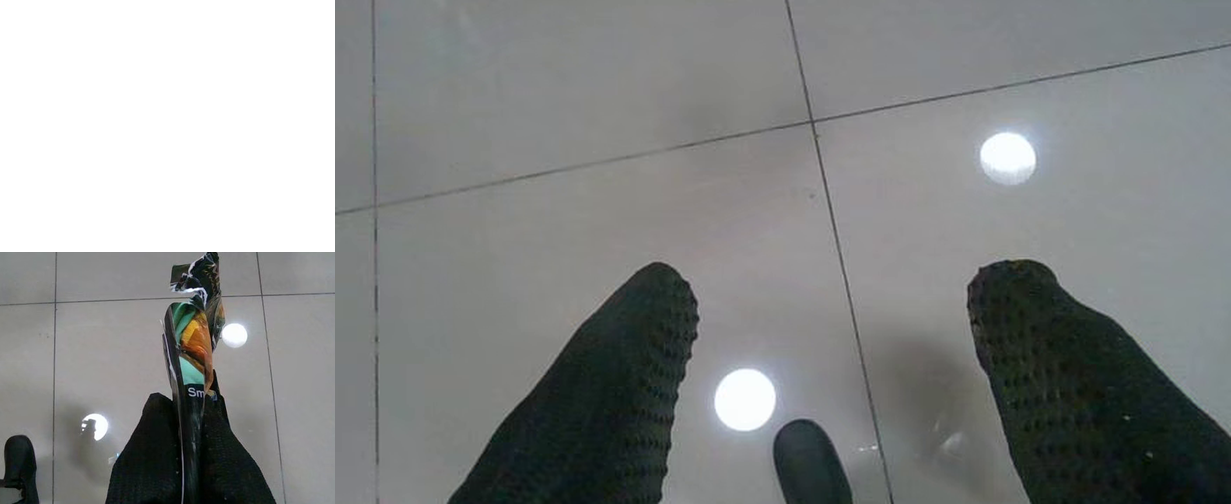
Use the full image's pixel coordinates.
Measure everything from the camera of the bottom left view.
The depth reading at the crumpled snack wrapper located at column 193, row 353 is 3.4 inches.
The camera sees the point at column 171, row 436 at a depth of 2.7 inches.
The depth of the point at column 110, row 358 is 27.0 inches.
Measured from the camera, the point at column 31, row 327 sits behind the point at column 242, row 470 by 24.6 inches.
